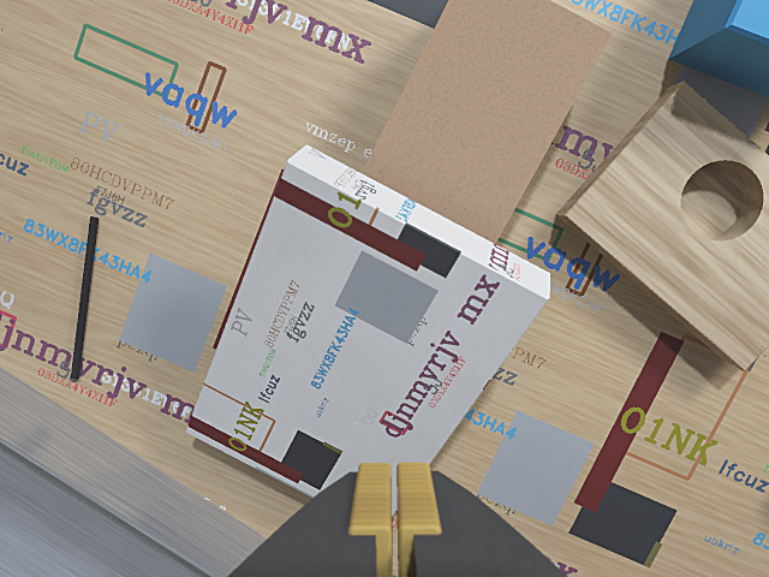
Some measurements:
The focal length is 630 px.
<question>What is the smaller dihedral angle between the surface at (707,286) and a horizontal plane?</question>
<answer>about 0°</answer>
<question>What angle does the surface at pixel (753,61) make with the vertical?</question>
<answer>about 0°</answer>
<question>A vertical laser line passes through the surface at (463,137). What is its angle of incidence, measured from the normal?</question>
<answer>about 0°</answer>
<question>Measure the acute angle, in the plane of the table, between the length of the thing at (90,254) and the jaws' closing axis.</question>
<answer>about 78°</answer>
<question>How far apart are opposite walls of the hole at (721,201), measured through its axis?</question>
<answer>about 0.03 m</answer>
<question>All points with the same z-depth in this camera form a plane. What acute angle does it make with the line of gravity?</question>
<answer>about 81°</answer>
